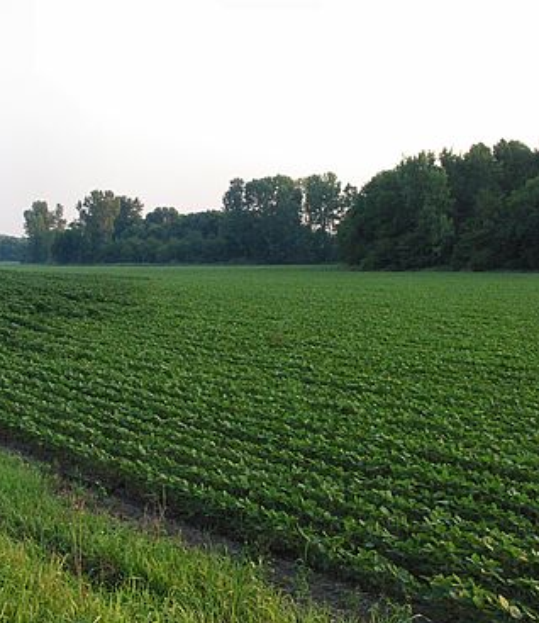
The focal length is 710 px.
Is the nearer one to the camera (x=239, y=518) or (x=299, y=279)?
(x=239, y=518)

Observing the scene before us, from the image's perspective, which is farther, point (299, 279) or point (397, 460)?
point (299, 279)

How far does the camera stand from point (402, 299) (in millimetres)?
40359

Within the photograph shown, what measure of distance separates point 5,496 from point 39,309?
2486 centimetres

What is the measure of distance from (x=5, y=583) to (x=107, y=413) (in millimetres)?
7974

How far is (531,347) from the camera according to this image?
21646mm

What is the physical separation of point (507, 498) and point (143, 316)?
23411 mm

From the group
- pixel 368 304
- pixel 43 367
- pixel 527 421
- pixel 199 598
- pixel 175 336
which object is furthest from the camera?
pixel 368 304

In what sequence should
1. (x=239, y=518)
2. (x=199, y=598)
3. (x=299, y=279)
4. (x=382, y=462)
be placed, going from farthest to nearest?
(x=299, y=279) > (x=382, y=462) > (x=239, y=518) > (x=199, y=598)

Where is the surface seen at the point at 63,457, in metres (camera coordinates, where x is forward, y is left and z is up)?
(11.17, 3.26, -2.29)

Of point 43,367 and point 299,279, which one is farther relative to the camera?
point 299,279

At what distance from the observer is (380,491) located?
8777 millimetres

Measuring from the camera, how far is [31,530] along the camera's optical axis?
6946mm

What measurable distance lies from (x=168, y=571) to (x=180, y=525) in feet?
8.85

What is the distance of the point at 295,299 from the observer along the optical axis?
1595 inches

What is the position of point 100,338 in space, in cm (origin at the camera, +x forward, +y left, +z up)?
(2337, 562, -90)

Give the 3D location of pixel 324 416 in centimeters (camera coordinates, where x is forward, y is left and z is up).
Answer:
(1283, -97, -186)

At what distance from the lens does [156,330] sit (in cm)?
2562

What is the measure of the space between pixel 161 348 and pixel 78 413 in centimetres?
798

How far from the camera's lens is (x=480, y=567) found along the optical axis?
6.65 metres

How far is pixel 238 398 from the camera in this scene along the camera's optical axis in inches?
565

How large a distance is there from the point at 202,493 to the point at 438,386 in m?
8.40

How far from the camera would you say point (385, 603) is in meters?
6.44
